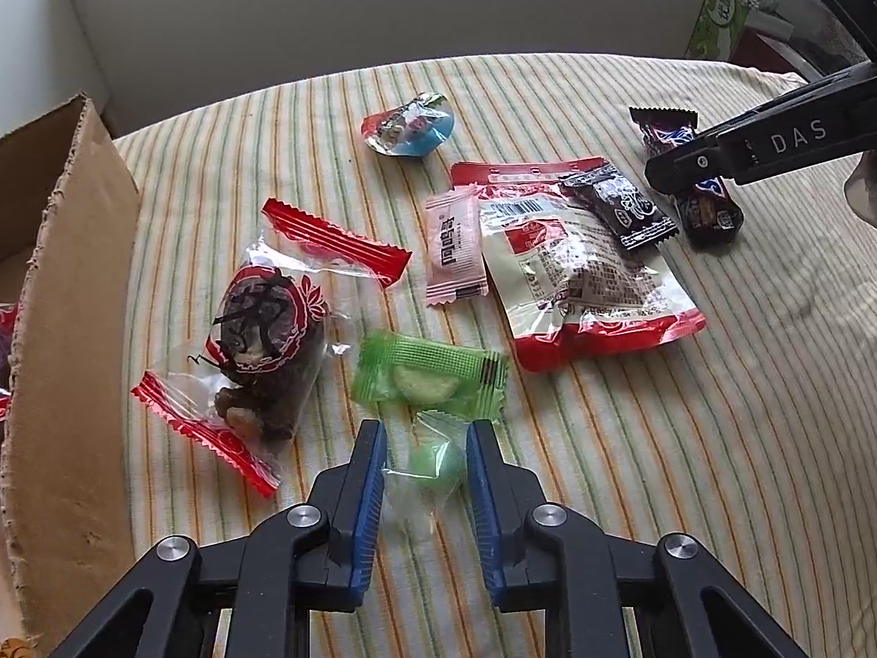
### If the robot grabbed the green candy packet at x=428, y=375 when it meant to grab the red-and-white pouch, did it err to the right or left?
left

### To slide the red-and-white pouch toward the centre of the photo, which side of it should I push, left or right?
right

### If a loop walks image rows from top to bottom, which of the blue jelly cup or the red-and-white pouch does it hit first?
the blue jelly cup

